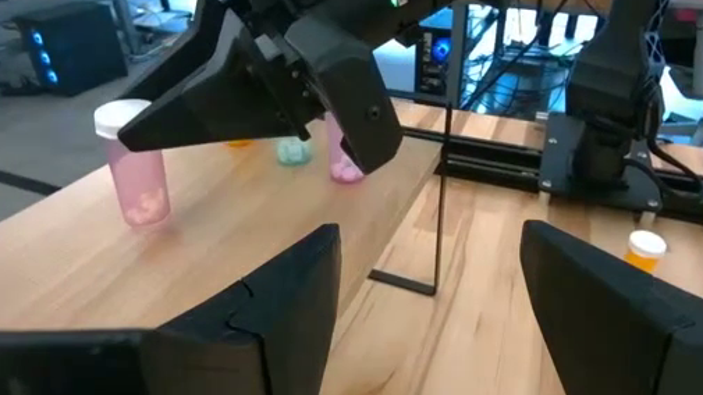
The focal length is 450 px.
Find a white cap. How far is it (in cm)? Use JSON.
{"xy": [116, 111], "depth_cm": 20.1}
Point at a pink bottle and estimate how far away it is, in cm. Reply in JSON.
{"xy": [138, 167], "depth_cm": 21.7}
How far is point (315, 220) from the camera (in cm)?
24.8
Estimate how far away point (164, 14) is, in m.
3.81
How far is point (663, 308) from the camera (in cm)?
6.4
